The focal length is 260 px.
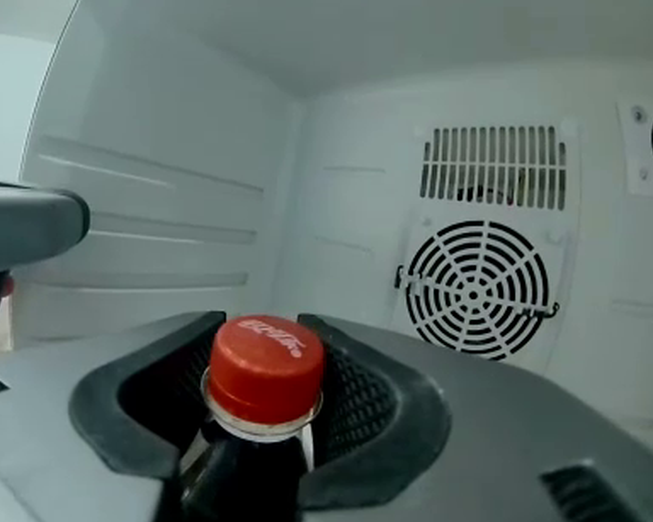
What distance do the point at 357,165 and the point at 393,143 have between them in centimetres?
3.3

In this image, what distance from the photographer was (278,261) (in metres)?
0.256

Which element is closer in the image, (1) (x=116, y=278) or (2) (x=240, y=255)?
(1) (x=116, y=278)

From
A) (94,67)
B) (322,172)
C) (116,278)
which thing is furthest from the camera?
(322,172)

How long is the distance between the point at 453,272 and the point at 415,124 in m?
0.104

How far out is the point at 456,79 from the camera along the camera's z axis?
0.467ft

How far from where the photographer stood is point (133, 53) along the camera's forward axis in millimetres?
102

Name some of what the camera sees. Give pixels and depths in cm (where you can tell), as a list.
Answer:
- soda bottle (264,373)
- white fridge (223,206): 20.5 cm
- fan grille (482,286): 15.5 cm

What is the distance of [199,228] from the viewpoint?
19.4 centimetres

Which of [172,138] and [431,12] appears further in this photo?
[172,138]

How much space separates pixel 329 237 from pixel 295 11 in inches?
6.58

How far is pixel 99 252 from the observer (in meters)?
0.135

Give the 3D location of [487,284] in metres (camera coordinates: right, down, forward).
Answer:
(0.096, 0.018, 0.154)

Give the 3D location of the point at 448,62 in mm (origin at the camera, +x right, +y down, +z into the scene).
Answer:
(83, -115, 128)

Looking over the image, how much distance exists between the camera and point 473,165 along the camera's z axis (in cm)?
15.4

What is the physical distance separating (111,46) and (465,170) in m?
0.251

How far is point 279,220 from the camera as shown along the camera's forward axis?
0.249 metres

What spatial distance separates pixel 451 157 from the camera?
16.2cm
